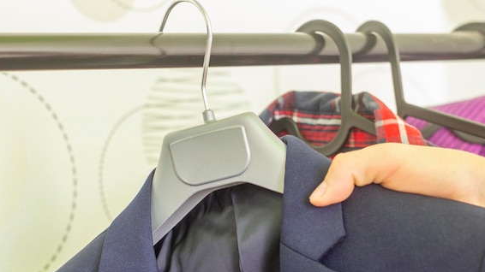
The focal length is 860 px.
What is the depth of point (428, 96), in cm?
127.7
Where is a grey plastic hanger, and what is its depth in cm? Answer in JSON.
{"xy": [399, 91], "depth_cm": 89.2}
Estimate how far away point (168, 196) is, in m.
0.741
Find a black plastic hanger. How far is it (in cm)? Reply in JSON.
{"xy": [345, 91], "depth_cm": 83.9}
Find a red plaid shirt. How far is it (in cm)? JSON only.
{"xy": [329, 120], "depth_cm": 88.3}
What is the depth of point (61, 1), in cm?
90.9
